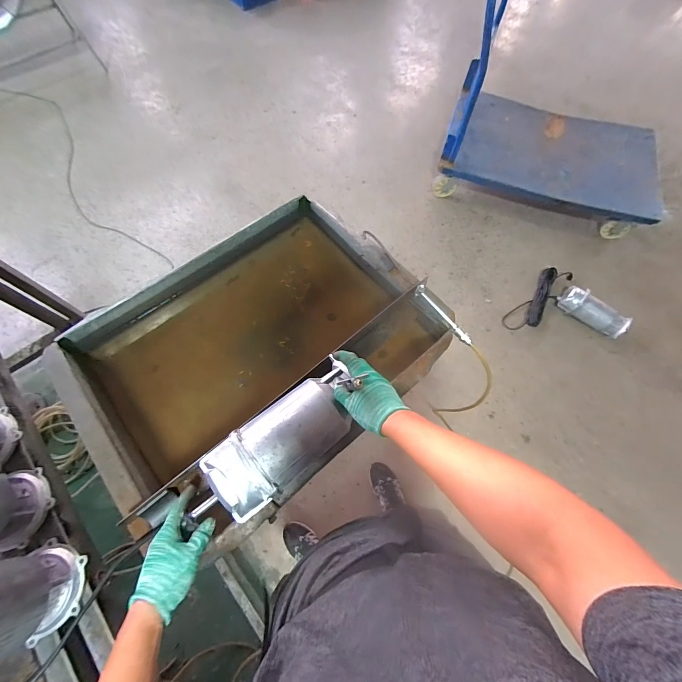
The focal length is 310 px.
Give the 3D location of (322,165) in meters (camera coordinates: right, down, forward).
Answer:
(-0.119, -1.134, 2.040)

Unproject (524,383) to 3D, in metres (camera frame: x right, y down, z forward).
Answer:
(0.862, 0.200, 1.478)

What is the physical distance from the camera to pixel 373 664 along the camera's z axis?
23.8cm

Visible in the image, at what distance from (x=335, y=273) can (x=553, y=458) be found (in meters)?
1.260

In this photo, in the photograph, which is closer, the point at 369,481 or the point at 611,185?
the point at 369,481

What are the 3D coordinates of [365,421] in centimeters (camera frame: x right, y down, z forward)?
(3.8, 12.4, 48.7)

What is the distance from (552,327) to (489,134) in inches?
48.70

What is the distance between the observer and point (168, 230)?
6.003 feet

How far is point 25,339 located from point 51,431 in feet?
1.964

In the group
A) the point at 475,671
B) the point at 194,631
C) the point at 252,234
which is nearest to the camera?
the point at 475,671

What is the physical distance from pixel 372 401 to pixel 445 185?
1.835 m

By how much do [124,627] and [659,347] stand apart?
2.369 meters

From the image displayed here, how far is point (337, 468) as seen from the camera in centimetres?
135.6

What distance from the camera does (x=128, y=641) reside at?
376 millimetres

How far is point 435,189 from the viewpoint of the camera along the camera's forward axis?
191.3cm

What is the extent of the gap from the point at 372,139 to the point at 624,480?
2372 mm

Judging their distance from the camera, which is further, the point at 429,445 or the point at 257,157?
the point at 257,157

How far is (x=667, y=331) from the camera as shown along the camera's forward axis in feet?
5.494

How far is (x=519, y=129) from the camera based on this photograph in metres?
1.932

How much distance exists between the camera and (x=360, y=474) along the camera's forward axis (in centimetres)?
137.5

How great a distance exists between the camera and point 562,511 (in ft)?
0.928

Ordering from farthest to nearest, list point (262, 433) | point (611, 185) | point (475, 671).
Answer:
point (611, 185)
point (262, 433)
point (475, 671)

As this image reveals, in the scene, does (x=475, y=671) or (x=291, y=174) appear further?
(x=291, y=174)
